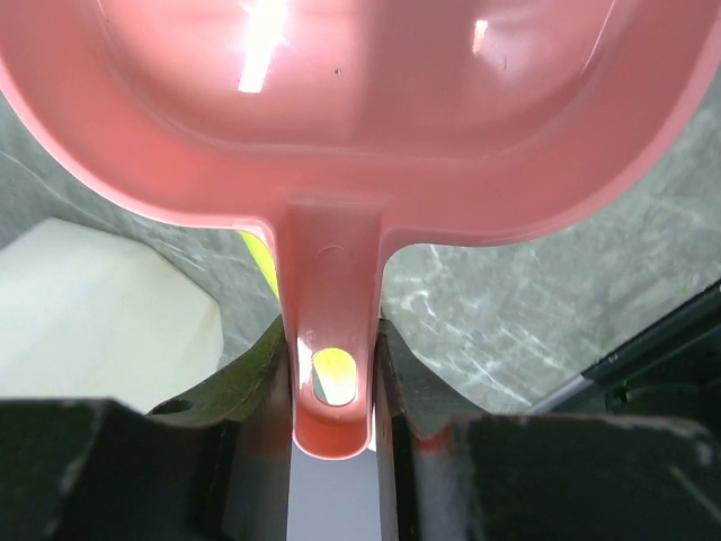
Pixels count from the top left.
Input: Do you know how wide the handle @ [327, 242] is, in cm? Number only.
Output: 2.5
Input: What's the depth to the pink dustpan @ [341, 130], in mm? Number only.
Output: 122
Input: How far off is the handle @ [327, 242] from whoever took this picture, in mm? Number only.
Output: 110
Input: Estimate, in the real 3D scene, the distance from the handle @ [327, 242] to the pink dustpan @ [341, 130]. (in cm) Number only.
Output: 3.4
